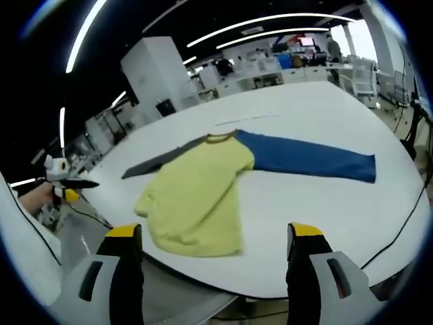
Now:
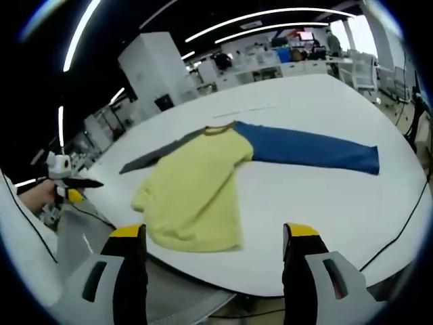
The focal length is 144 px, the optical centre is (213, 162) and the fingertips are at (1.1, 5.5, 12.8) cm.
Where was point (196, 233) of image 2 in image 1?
[199, 238]
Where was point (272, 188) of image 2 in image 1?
[273, 196]
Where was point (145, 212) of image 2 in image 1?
[149, 217]
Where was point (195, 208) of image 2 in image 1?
[198, 214]
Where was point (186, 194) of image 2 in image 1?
[189, 201]
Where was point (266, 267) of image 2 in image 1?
[267, 271]
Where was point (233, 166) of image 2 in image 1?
[234, 174]
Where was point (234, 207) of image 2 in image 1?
[235, 215]
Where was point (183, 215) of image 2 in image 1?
[186, 221]
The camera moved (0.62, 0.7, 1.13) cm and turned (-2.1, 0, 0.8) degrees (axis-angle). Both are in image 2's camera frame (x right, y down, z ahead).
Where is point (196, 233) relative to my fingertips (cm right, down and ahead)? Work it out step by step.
Same point in image 1: (199, 238)
Lens distortion: small
With the camera's turn undone = (199, 238) rotated by (2.1, 0, -0.8) degrees = (200, 232)
Disparity in x = 200 − 196 = 4 px, too small to triangulate
Depth ≈ 22.2 cm
Right of the camera ≈ -2.9 cm
Down from the camera ≈ 12.0 cm
Offset = (right, down, depth) − fingertips = (-2.9, 12.0, 22.2) − (1.1, 5.5, 12.8) = (-4.0, 6.5, 9.4) cm
Would the fingertips close on that exact spot? no
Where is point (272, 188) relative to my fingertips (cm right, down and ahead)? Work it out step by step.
Same point in image 1: (273, 196)
Lens distortion: small
With the camera's turn undone = (273, 196) rotated by (2.1, 0, -0.8) degrees = (273, 190)
Disparity in y = 190 − 188 = 2 px, too small to triangulate
Depth ≈ 23.7 cm
Right of the camera ≈ 10.5 cm
Down from the camera ≈ 4.6 cm
Offset = (right, down, depth) − fingertips = (10.5, 4.6, 23.7) − (1.1, 5.5, 12.8) = (9.4, -0.9, 10.9) cm
Would the fingertips close on that exact spot? no
